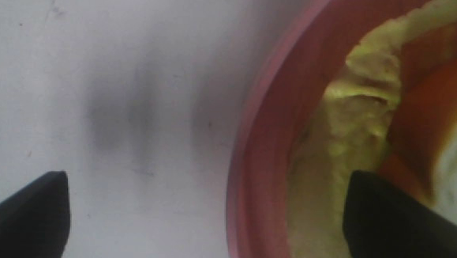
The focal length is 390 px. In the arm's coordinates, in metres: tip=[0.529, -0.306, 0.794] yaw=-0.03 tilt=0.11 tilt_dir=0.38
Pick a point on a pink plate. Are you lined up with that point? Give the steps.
Pink plate: pixel (273, 128)
Spot straight below the gripper: (197, 144)
Gap right in the picture ~ 0.027 m
Gap up in the picture ~ 0.011 m
Picture right, in the arm's axes = (cos(yaw), sin(yaw)) = (cos(-0.03), sin(-0.03)) = (1.000, -0.030)
Picture up, in the arm's axes = (-sin(yaw), cos(yaw)) = (0.030, 1.000)
Move = gap right * picture right + gap up * picture up = 0.027 * (1.000, -0.030) + 0.011 * (0.030, 1.000) = (0.027, 0.010) m
Target = tip + move = (0.529, -0.306) + (0.027, 0.010) = (0.556, -0.296) m
Distance to move = sqrt(0.027**2 + 0.010**2) = 0.029 m
Lined up (within 0.02 m)? 0.029 >= 0.02, so no
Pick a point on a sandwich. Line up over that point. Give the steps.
Sandwich: pixel (351, 119)
Spot straight below the gripper: (197, 144)
Gap right in the picture ~ 0.051 m
Gap up in the picture ~ 0.018 m
Picture right, in the arm's axes = (cos(yaw), sin(yaw)) = (cos(-0.03), sin(-0.03)) = (1.000, -0.030)
Picture up, in the arm's axes = (-sin(yaw), cos(yaw)) = (0.030, 1.000)
Move = gap right * picture right + gap up * picture up = 0.051 * (1.000, -0.030) + 0.018 * (0.030, 1.000) = (0.052, 0.016) m
Target = tip + move = (0.529, -0.306) + (0.052, 0.016) = (0.581, -0.290) m
Distance to move = sqrt(0.052**2 + 0.016**2) = 0.054 m
Lined up already (within 0.02 m)? 0.054 >= 0.02, so no
